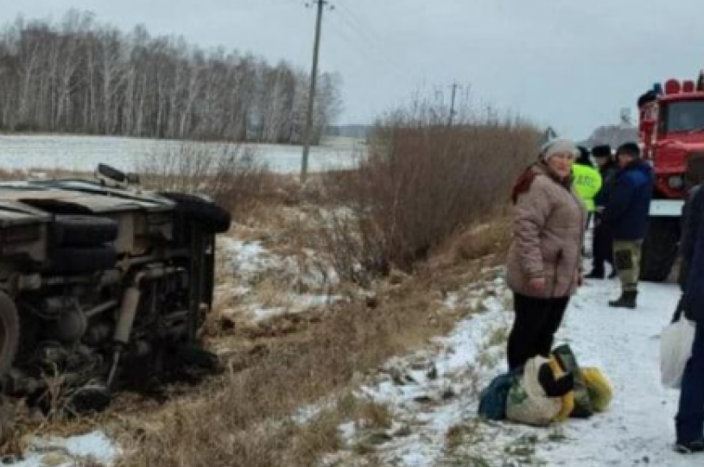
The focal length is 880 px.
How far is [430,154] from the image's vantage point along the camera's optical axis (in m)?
13.2

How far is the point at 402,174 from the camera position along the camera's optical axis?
42.1 ft

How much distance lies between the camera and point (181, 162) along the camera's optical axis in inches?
705

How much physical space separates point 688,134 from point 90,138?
2405 inches

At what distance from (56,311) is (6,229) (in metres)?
0.85

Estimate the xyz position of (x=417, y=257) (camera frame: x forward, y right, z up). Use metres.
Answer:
(13.12, 0.97, -0.36)

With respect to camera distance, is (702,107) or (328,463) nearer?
(328,463)

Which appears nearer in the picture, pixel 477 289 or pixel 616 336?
pixel 616 336

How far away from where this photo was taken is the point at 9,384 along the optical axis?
18.9ft

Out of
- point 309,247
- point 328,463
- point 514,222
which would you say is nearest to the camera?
point 328,463

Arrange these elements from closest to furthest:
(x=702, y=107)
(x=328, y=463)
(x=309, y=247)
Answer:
1. (x=328, y=463)
2. (x=702, y=107)
3. (x=309, y=247)

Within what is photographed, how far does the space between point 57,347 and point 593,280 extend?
7.27 meters

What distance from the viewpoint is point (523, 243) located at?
548cm

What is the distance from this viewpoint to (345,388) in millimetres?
6028

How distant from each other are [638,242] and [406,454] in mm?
5764

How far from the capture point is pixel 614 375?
21.5ft

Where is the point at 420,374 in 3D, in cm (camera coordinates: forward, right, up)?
(658, 50, -104)

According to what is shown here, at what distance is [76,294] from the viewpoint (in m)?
6.58

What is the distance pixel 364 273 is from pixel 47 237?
7194 mm

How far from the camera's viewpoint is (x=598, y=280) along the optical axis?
11.5 m

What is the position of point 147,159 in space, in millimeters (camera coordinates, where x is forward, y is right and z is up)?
(18312, -4281, 1553)

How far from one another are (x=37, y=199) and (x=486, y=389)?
346 cm

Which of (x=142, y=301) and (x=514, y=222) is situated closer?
(x=514, y=222)
